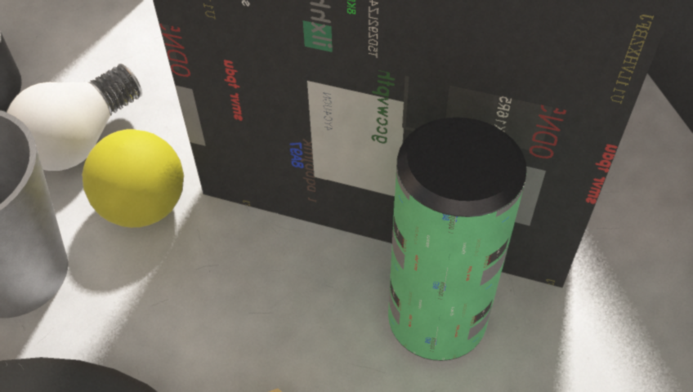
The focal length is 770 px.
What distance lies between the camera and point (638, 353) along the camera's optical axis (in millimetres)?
404

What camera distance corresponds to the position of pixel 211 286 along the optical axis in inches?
17.07

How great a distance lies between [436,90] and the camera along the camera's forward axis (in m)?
0.345

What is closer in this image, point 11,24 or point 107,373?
point 107,373

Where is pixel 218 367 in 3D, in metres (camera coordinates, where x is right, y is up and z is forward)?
(-0.067, -0.090, 0.403)

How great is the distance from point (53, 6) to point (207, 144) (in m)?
0.246

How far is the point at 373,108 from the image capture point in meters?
0.366

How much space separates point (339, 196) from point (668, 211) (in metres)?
0.199

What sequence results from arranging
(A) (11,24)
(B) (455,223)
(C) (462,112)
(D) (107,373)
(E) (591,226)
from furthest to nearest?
1. (A) (11,24)
2. (E) (591,226)
3. (D) (107,373)
4. (C) (462,112)
5. (B) (455,223)

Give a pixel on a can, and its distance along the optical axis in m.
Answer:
[451, 233], 0.310 m

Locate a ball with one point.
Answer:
(132,178)

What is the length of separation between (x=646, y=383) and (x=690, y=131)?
0.188m

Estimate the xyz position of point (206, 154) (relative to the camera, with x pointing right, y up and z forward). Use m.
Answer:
(-0.080, 0.024, 0.440)

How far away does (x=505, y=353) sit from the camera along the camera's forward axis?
1.331ft

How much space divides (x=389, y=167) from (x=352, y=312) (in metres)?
0.085

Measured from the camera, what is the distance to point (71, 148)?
0.459 m

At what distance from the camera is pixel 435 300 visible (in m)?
0.353

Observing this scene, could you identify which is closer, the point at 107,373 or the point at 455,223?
the point at 455,223

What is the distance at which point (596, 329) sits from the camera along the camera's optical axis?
413 mm
